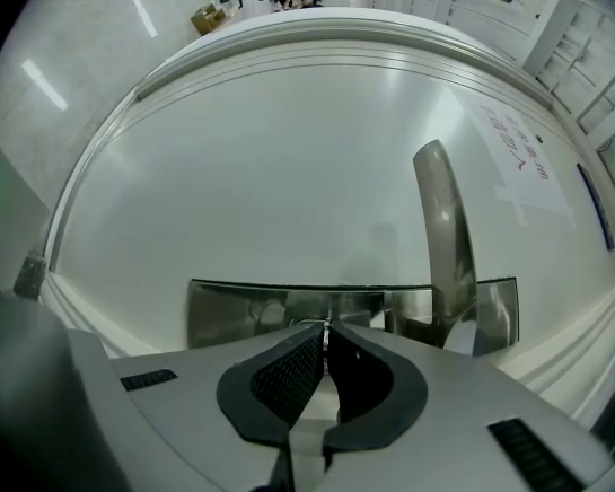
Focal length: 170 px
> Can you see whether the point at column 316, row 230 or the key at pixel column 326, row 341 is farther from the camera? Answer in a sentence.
Comparing the point at column 316, row 230 with the key at pixel column 326, row 341, the object at greater depth is the point at column 316, row 230.
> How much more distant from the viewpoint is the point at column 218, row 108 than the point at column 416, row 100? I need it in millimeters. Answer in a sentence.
The point at column 218, row 108 is farther from the camera than the point at column 416, row 100 by 52 mm.
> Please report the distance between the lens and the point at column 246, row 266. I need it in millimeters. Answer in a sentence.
Measured from the camera, the point at column 246, row 266 is 150 mm away.
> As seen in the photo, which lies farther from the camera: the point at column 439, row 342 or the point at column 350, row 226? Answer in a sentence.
Of the point at column 439, row 342 and the point at column 350, row 226, the more remote from the camera is the point at column 350, row 226.
